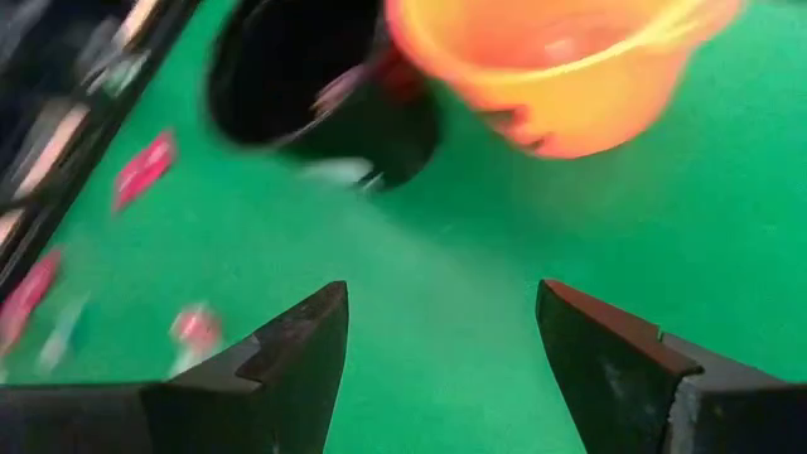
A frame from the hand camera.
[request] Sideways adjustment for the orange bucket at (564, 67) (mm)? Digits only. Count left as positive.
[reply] -46
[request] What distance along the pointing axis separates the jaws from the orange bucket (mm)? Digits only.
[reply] 66
